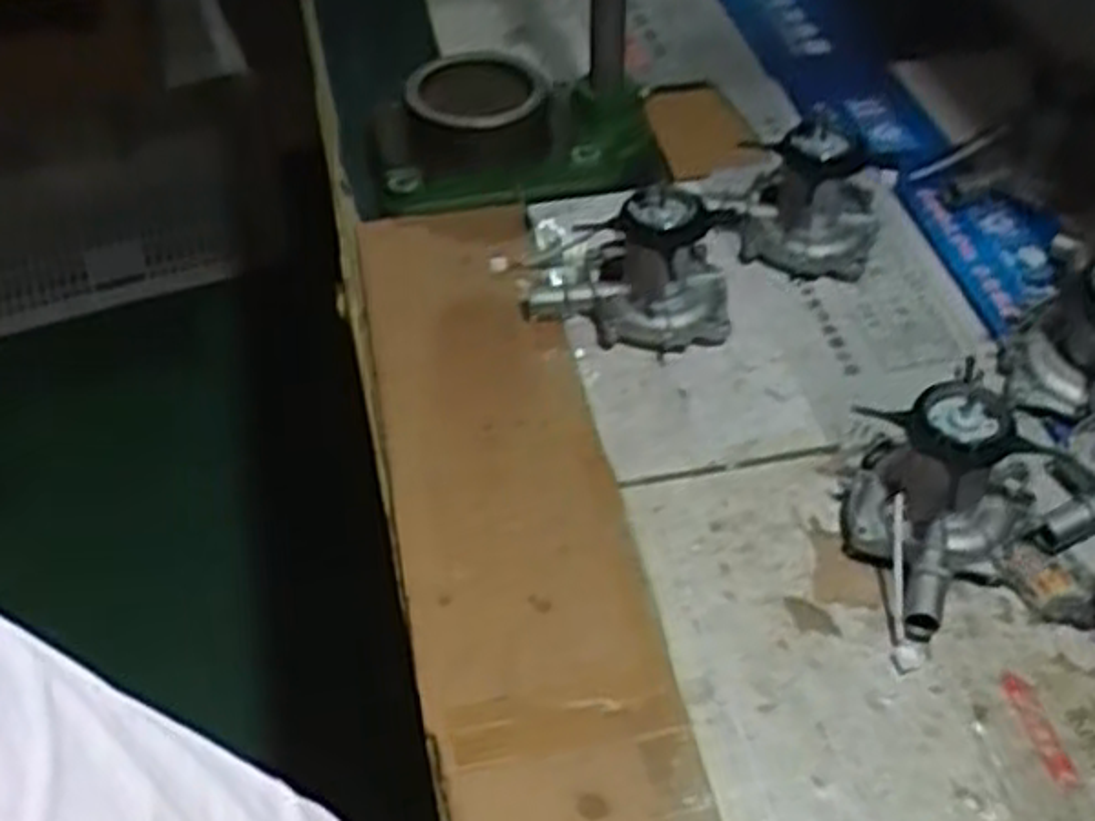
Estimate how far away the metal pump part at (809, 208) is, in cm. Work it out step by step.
Edges: (811, 115), (811, 279)
Actual span ≈ 13.4 cm
Span in the image = 279 - 115 = 164 px
Focal length ≈ 1170 px
Depth = focal length * actual span / span in the image = 1170 * 13.4 / 164 = 95.6 cm
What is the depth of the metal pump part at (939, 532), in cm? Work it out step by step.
Edges: (1061, 450), (895, 666)
Actual span ≈ 17.0 cm
Span in the image = sqrt((1061 - 895)^2 + (666 - 450)^2) = 272 px
Depth = focal length * actual span / span in the image = 1170 * 17.0 / 272 = 73.1 cm
